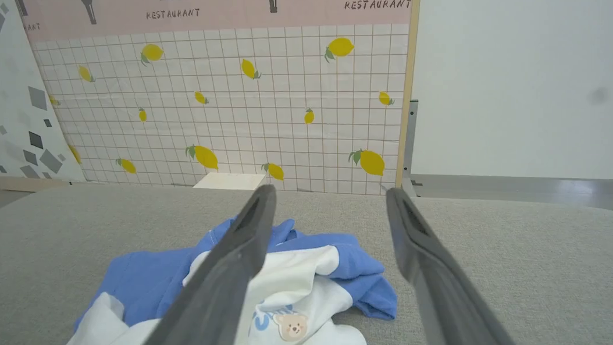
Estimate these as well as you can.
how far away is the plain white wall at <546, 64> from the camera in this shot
86.4cm
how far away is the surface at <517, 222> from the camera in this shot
36.9cm
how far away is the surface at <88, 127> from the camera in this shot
108.0cm
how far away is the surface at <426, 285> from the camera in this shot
7.2cm
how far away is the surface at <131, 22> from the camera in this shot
87.5cm
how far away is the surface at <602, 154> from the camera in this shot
94.3cm
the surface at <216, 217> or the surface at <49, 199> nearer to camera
the surface at <216, 217>
